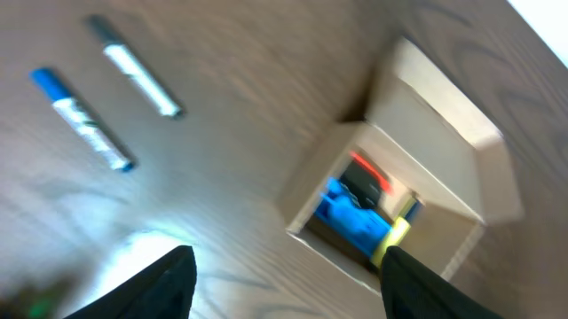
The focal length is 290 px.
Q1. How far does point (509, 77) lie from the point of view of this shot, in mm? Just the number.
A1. 431

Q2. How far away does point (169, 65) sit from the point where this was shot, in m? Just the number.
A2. 0.338

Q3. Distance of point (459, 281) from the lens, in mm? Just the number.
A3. 455

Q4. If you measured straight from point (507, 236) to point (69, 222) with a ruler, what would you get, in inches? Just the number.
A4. 24.8

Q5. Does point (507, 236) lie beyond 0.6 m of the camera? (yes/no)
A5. no

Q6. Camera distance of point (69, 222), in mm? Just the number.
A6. 337

